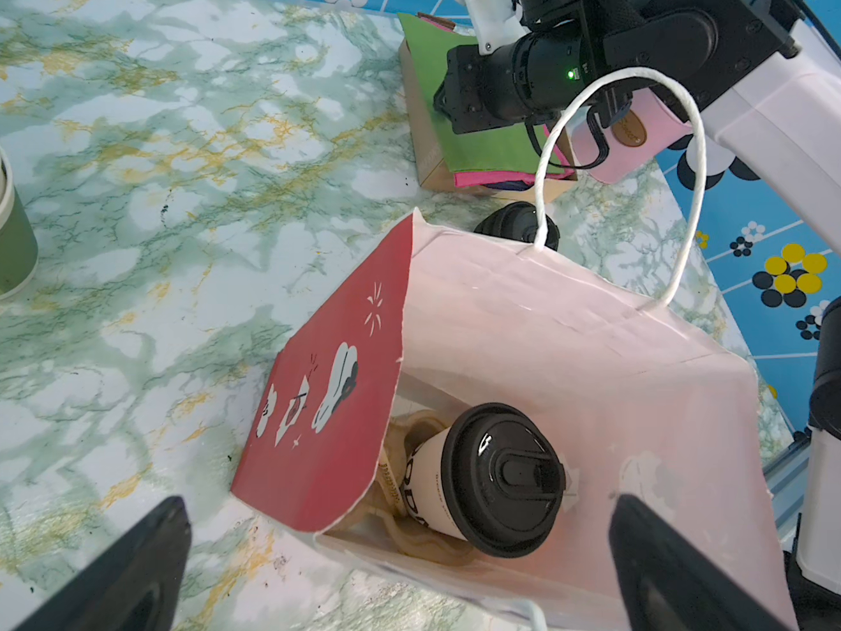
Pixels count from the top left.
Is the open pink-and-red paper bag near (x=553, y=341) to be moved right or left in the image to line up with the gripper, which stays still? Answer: left
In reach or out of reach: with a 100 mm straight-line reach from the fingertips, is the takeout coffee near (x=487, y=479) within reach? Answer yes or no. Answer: no
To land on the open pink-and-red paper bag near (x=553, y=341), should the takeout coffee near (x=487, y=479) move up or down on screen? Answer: up
